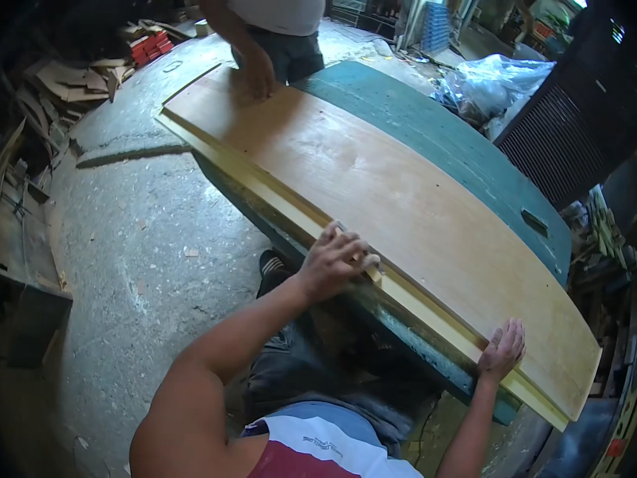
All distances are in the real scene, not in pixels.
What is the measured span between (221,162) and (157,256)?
94.3 cm

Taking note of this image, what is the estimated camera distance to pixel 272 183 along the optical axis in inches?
21.65

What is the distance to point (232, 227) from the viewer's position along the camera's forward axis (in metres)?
1.261

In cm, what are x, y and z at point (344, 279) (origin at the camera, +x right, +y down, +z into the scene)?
(4.5, 7.0, 42.4)

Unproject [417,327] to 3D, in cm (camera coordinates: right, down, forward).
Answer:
(21.2, 18.8, 46.9)

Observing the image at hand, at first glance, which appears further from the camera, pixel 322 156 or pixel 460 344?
pixel 322 156

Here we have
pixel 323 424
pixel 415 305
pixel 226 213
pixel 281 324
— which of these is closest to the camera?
pixel 323 424

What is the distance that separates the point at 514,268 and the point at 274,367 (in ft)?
2.119

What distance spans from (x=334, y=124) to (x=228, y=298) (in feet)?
3.071

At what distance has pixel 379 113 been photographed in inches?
28.41

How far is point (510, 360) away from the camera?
365mm

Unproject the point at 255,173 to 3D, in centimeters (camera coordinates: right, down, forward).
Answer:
(-15.3, -15.9, 56.5)

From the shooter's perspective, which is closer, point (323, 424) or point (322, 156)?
point (323, 424)

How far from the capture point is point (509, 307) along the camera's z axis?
0.439 meters

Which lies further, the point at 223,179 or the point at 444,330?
the point at 223,179

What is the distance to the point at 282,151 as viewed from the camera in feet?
1.875

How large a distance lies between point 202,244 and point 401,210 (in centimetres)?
107.8

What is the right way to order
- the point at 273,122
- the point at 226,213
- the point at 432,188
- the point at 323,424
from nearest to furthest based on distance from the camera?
the point at 323,424
the point at 432,188
the point at 273,122
the point at 226,213

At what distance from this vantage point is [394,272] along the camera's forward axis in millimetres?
481

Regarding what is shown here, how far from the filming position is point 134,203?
4.290 feet

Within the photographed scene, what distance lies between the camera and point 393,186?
1.770 feet

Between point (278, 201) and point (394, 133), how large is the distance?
1.436 feet

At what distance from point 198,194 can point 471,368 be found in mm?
1520
